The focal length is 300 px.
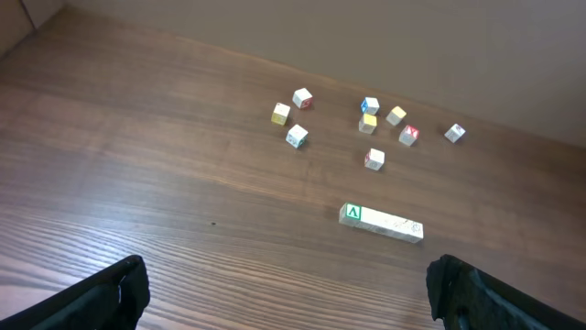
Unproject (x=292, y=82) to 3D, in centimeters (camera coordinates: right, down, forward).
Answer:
(-0.5, -20.2, 72.7)

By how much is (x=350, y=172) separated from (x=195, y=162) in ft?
0.997

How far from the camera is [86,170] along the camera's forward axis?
19.25 inches

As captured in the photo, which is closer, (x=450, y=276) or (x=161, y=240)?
(x=450, y=276)

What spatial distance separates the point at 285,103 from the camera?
683mm

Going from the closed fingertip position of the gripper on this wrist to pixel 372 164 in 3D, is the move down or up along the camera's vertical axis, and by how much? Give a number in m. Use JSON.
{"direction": "up", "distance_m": 0.036}

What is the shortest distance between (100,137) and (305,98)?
0.409 meters

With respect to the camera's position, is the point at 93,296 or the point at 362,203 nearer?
the point at 93,296

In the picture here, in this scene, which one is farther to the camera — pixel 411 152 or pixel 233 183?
pixel 411 152

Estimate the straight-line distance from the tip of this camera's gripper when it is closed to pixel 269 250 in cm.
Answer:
40.5

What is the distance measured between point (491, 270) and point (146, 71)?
31.85 inches

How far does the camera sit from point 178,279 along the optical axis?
16.95 inches

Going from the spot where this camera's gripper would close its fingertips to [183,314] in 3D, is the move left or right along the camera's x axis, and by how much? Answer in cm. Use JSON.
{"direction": "left", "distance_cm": 15.3}

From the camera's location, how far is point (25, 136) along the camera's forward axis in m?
0.499

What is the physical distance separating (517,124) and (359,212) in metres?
0.621

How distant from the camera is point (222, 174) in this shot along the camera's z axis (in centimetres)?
54.2

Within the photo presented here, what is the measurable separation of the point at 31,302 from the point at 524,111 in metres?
1.084

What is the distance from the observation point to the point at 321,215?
0.541 metres

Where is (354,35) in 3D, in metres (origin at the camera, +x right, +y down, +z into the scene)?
(0.137, -0.298, 0.678)

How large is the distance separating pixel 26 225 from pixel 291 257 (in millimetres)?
393

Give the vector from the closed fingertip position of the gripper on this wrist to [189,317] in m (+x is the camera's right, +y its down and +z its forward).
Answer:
(-0.145, 0.176, 0.312)

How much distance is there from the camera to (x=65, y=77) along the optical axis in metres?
0.586

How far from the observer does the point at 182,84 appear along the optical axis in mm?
647

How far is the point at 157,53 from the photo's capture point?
0.685 meters

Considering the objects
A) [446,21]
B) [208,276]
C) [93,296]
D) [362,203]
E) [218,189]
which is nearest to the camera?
[93,296]

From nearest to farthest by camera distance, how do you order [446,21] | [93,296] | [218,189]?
[93,296] → [218,189] → [446,21]

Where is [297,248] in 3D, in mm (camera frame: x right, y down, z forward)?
(4, 139, 496)
